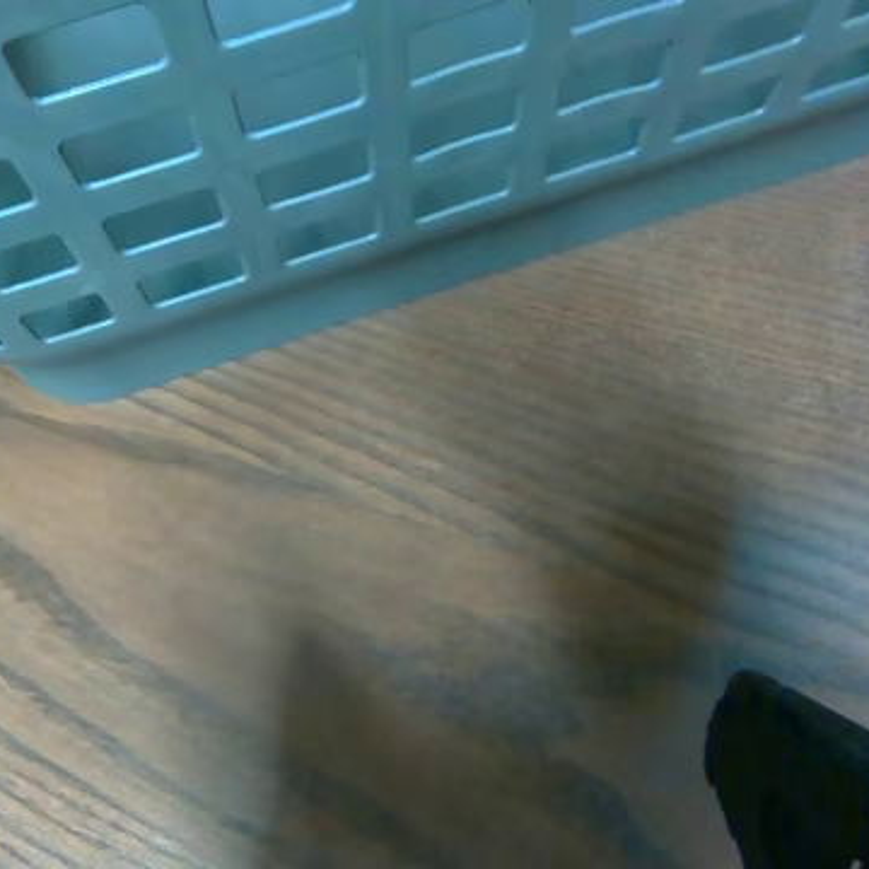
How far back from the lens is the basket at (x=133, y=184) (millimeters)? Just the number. 162
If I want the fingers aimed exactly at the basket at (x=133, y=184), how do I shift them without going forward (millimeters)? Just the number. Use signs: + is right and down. -39, -48
